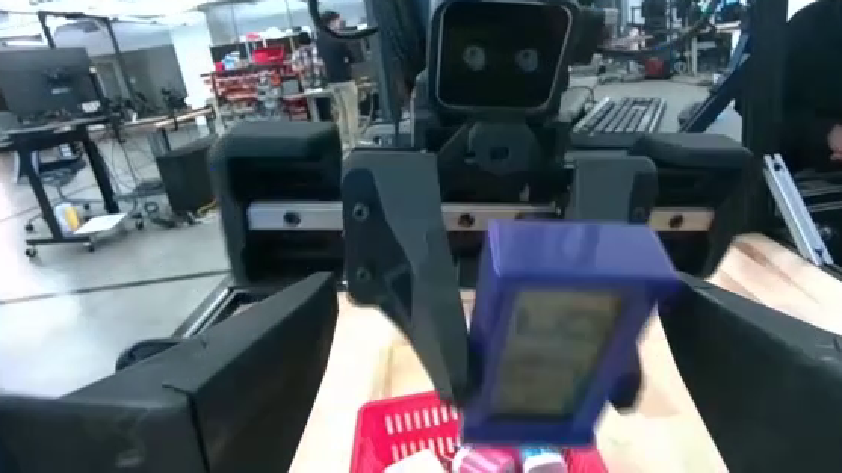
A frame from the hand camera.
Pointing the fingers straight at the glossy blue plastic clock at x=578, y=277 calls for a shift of 13 mm to the right and 12 mm up.
